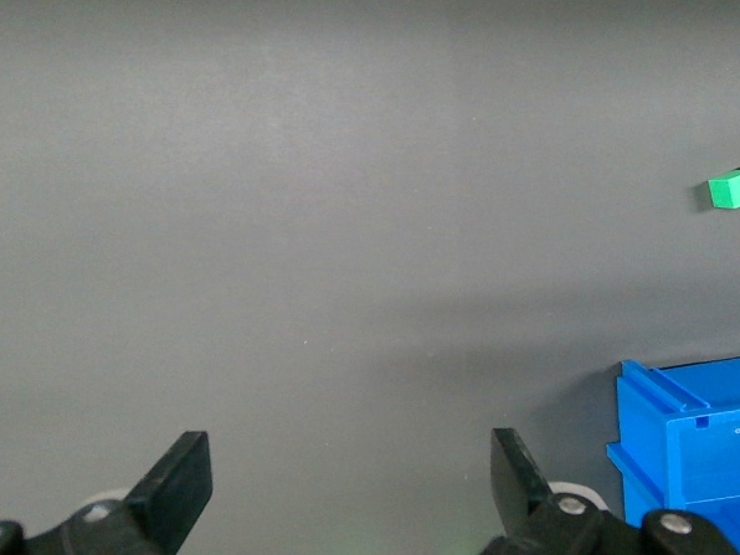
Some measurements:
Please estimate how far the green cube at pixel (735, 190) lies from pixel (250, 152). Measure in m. 0.555 m
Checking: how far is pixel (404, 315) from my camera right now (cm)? 59.5 cm
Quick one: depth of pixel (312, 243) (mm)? 584 mm
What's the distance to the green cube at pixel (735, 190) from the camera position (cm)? 52.6 cm
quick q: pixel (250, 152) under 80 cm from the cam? yes
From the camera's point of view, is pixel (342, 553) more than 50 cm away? yes
